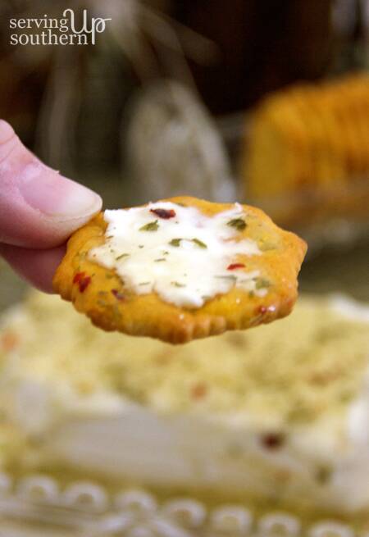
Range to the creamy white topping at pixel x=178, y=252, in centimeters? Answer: 23.8
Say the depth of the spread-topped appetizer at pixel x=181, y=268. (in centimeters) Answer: 23.5
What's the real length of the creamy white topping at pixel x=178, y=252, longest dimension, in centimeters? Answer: 3.2
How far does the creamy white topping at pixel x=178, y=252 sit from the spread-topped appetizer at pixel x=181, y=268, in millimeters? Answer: 4
